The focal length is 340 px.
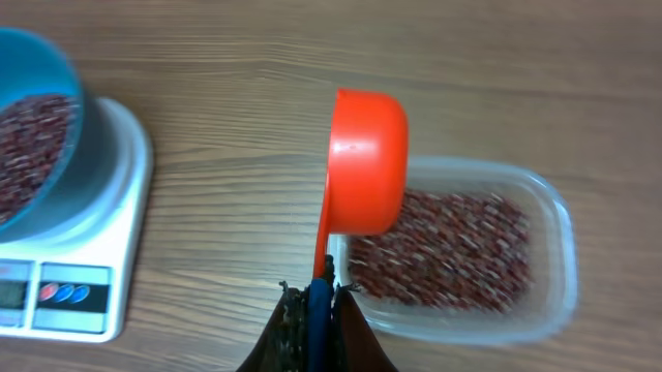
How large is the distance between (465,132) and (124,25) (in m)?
0.390

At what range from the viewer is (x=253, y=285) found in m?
0.295

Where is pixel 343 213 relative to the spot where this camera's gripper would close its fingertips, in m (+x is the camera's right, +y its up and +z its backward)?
(0.006, 0.024, -0.028)

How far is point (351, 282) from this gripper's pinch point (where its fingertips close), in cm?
16.8

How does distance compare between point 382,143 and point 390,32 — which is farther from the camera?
point 390,32

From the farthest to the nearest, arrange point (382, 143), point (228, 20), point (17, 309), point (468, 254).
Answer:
point (228, 20) > point (17, 309) > point (468, 254) > point (382, 143)

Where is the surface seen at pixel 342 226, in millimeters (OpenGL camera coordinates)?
(6, -16, -128)

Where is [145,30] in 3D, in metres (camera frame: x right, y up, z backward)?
(-0.206, 0.173, -0.374)

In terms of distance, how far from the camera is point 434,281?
25.9 centimetres

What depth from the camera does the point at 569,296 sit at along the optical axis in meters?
0.209

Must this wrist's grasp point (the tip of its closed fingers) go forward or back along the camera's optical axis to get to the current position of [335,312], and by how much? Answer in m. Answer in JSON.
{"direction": "back", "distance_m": 0.017}

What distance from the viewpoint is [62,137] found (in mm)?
284

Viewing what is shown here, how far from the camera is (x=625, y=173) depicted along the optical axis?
29.9 cm

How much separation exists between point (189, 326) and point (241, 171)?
145mm

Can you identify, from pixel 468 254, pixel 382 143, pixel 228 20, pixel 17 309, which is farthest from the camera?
pixel 228 20

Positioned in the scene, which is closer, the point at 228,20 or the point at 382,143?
the point at 382,143

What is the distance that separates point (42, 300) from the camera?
0.937 feet

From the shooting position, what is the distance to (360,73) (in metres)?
0.342

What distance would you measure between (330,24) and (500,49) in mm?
177

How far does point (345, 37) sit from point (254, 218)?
210 mm

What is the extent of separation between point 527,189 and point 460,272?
0.255 ft

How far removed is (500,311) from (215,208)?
25.2 centimetres

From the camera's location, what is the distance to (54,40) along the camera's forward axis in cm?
37.9

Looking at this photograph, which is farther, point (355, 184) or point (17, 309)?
point (17, 309)

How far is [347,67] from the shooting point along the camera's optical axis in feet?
1.131

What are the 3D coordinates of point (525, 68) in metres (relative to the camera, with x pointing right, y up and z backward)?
(0.197, 0.115, -0.332)

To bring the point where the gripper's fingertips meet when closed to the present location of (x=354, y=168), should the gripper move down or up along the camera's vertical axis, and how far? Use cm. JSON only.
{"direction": "up", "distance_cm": 4.0}
